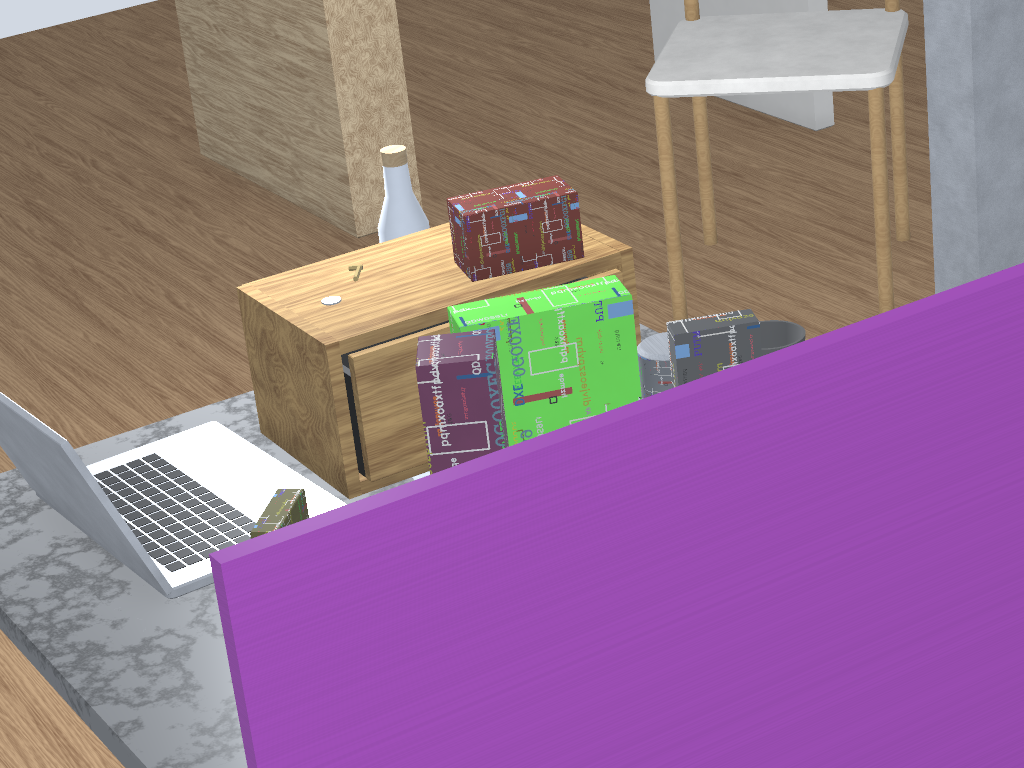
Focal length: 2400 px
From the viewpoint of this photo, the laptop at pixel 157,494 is 2.5 m away.
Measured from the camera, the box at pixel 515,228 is 2.5 m away.
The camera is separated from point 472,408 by 2.1 m.
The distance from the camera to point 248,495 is 2.5 m.
